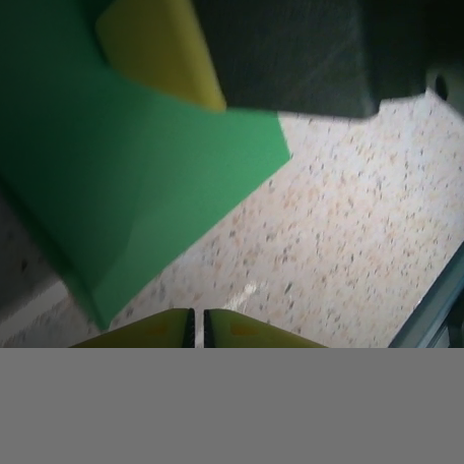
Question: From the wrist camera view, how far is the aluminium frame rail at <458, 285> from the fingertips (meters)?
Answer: 0.287

